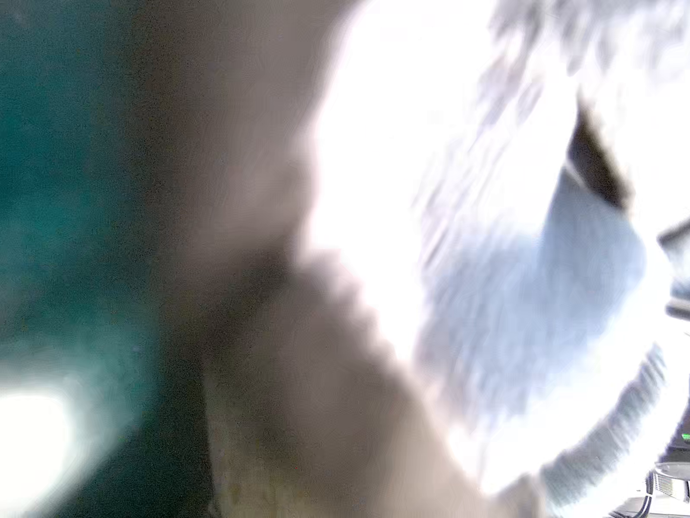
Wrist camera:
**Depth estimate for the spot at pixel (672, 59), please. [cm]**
approximately 5.4 centimetres

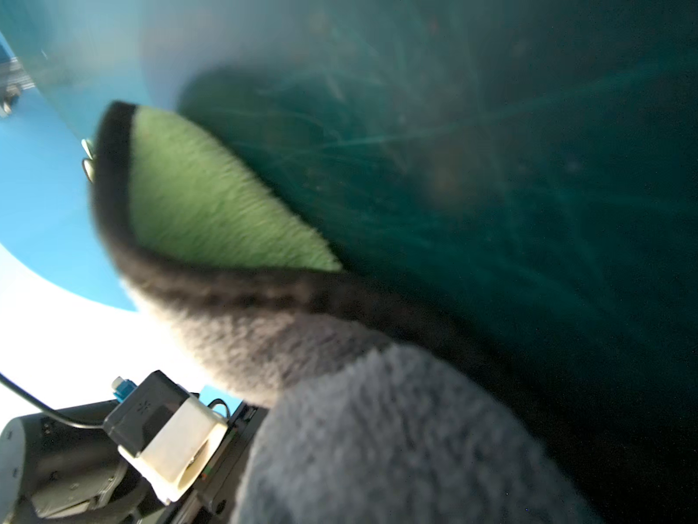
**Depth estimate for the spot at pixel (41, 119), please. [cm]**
approximately 53.0 centimetres

